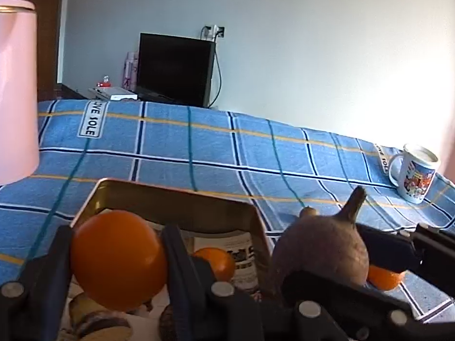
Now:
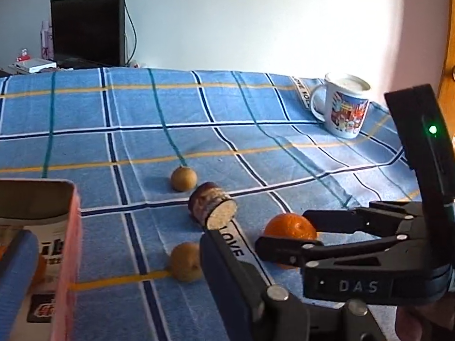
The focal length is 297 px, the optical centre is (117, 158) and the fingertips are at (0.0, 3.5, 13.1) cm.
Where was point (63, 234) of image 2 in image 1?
[243, 246]
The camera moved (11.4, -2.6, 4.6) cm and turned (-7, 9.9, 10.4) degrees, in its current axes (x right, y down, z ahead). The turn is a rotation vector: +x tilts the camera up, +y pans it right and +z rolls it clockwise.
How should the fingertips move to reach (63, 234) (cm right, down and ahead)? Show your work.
Same point in image 1: (243, 246)
Lens distortion: too large to triangulate
Depth by eye: about 22.5 cm
Right of the camera: about -4.2 cm
Down from the camera: about 5.9 cm
From the fingertips = (right, down, depth) - fingertips = (-4.2, 5.9, 22.5) - (0.0, 3.5, 13.1) = (-4.2, 2.4, 9.4) cm
Would the fingertips close on that exact spot? no
